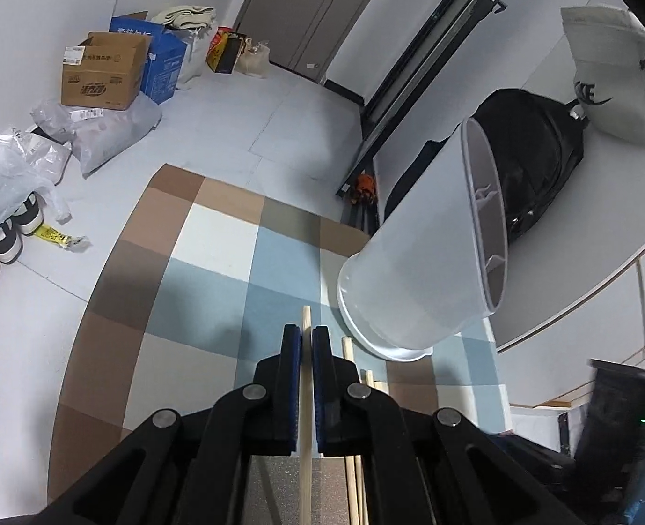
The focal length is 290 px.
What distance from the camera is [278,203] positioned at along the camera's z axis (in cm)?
28.8

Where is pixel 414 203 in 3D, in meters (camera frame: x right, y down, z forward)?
(0.059, -0.038, 0.176)

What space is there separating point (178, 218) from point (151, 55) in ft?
3.171

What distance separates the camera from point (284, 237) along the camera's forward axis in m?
0.264

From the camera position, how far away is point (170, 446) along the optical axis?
4.9 centimetres

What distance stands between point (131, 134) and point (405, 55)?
1835 millimetres

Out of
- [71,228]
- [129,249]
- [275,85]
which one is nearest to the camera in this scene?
[129,249]

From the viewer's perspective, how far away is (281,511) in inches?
5.00

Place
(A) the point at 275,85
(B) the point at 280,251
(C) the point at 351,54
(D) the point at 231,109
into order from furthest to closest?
(C) the point at 351,54, (A) the point at 275,85, (D) the point at 231,109, (B) the point at 280,251

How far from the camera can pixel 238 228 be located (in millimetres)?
243

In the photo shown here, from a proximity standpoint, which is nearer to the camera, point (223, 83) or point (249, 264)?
point (249, 264)

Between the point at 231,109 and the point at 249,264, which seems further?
the point at 231,109

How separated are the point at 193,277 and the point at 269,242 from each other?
0.259ft

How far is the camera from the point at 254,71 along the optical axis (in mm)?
1511

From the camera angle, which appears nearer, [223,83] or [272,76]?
[223,83]

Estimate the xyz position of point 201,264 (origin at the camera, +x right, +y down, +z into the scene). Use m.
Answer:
(-0.090, 0.001, 0.203)

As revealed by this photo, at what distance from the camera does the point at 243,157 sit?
996 mm

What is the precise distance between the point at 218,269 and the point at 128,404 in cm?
11.9

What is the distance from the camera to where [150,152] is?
2.561 ft

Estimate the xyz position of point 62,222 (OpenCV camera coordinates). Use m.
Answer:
(-0.651, -0.104, 0.504)

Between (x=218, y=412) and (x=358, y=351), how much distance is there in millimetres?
181

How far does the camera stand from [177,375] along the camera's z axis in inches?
5.91

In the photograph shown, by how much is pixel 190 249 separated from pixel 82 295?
1.628ft
